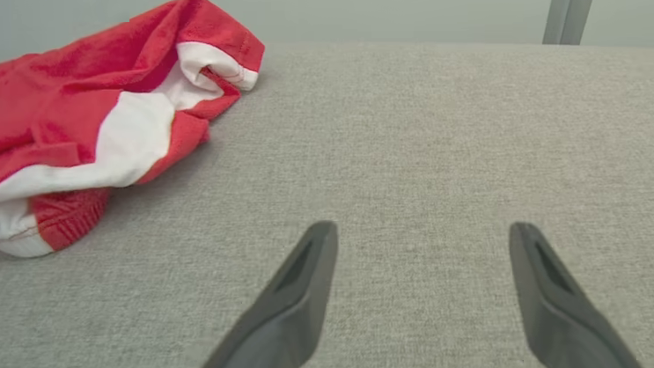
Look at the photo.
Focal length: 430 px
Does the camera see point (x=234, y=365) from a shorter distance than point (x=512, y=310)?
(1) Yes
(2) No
1

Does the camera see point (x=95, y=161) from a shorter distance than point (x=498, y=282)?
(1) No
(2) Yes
1

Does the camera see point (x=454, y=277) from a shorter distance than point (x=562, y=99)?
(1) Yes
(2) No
1

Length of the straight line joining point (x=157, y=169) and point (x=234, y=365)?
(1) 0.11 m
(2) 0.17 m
2

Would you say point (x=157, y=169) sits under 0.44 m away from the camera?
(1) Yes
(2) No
1

